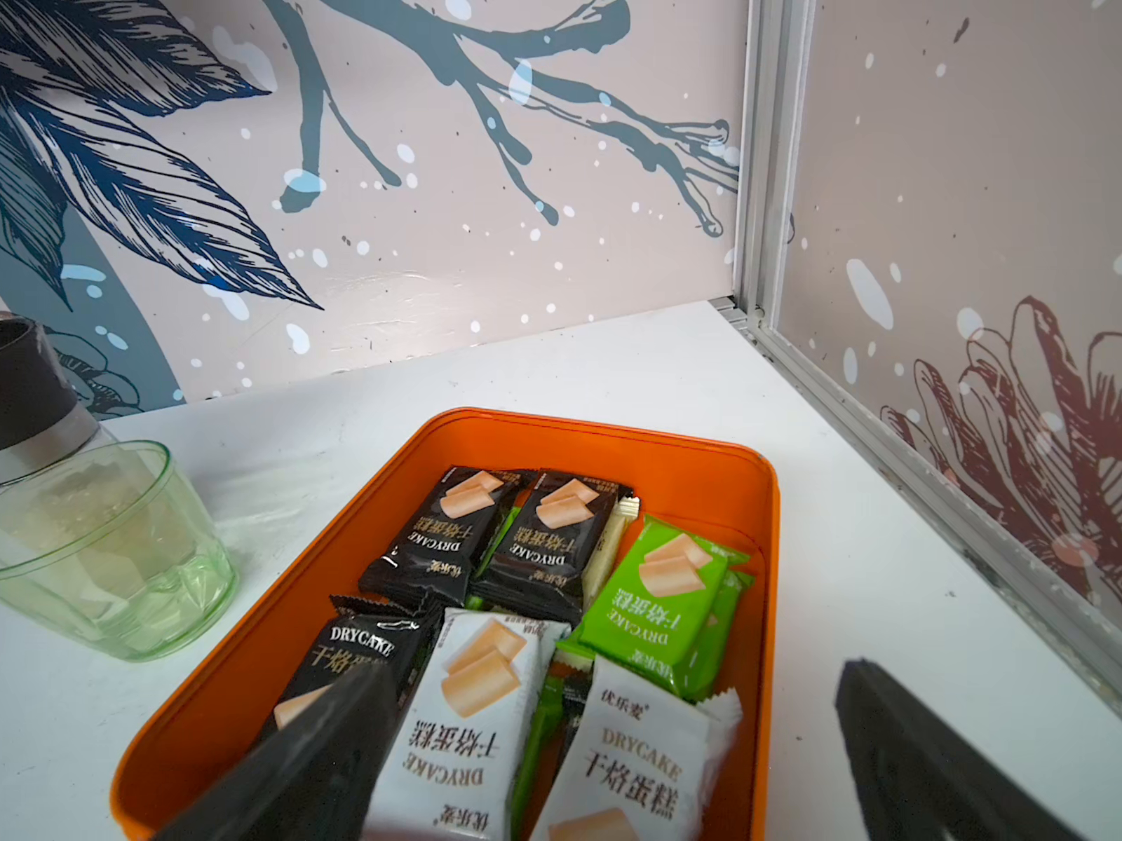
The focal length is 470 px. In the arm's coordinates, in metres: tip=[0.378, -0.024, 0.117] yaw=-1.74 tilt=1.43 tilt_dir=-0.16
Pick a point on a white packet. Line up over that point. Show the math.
White packet: at (642, 763)
Spot straight below the gripper: (623, 825)
Offset right in the image ≈ 0.007 m
Offset up in the image ≈ 0.014 m
Image right, in the arm's axes = (cos(yaw), sin(yaw)) = (cos(-1.74), sin(-1.74)) = (-0.168, -0.986)
Image up, in the arm's axes = (-sin(yaw), cos(yaw)) = (0.986, -0.168)
Move = offset right · image right + offset up · image up = 0.007 · (-0.168, -0.986) + 0.014 · (0.986, -0.168) = (0.013, -0.009) m
Target = tip + move = (0.378, -0.024) + (0.013, -0.009) = (0.391, -0.033) m
Distance to move = √(0.013² + (-0.009)²) = 0.016 m
Lined up before moving (within 0.02 m)? 0.016 < 0.02, so yes
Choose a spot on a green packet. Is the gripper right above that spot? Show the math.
Green packet: at (647, 617)
Spot straight below the gripper: (623, 825)
Offset right in the image ≈ 0.011 m
Offset up in the image ≈ 0.063 m
Image right, in the arm's axes = (cos(yaw), sin(yaw)) = (cos(-1.74), sin(-1.74)) = (-0.168, -0.986)
Image up, in the arm's axes = (-sin(yaw), cos(yaw)) = (0.986, -0.168)
Move = offset right · image right + offset up · image up = 0.011 · (-0.168, -0.986) + 0.063 · (0.986, -0.168) = (0.060, -0.021) m
Target = tip + move = (0.378, -0.024) + (0.060, -0.021) = (0.438, -0.045) m
Distance to move = √(0.060² + (-0.021)²) = 0.064 m
Lined up (within 0.02 m)? 0.064 ≥ 0.02, so no
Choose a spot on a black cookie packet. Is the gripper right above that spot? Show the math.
Black cookie packet: at (376, 632)
Spot straight below the gripper: (623, 825)
Offset right in the image ≈ -0.100 m
Offset up in the image ≈ 0.062 m
Image right, in the arm's axes = (cos(yaw), sin(yaw)) = (cos(-1.74), sin(-1.74)) = (-0.168, -0.986)
Image up, in the arm's axes = (-sin(yaw), cos(yaw)) = (0.986, -0.168)
Move = offset right · image right + offset up · image up = -0.100 · (-0.168, -0.986) + 0.062 · (0.986, -0.168) = (0.078, 0.088) m
Target = tip + move = (0.378, -0.024) + (0.078, 0.088) = (0.456, 0.064) m
Distance to move = √(0.078² + 0.088²) = 0.118 m
Lined up (within 0.02 m)? 0.118 ≥ 0.02, so no
